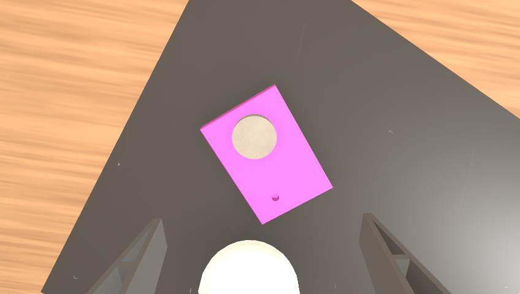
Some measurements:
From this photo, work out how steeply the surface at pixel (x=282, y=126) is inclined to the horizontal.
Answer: 0 deg
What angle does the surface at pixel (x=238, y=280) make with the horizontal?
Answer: 50 deg
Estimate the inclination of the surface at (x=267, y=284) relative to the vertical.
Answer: 40 deg
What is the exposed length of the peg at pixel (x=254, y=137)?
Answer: 0.3 inches
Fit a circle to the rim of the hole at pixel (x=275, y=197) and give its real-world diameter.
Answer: 0.2 inches
